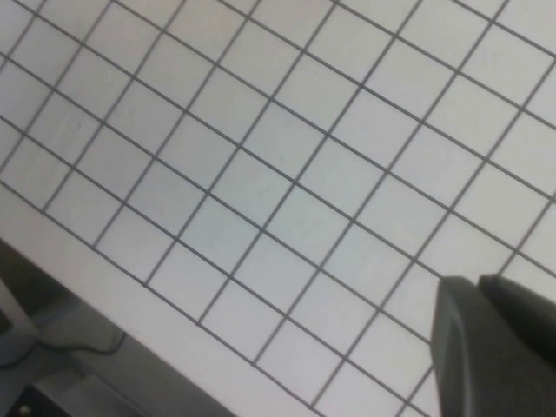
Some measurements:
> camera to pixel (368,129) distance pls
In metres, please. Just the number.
0.356
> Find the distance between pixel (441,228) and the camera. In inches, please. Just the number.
13.6
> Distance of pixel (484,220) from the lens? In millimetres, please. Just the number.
342
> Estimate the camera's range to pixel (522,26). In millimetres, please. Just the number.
345
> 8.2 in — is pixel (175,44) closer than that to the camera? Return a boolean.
False
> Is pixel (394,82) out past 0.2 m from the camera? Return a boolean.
True
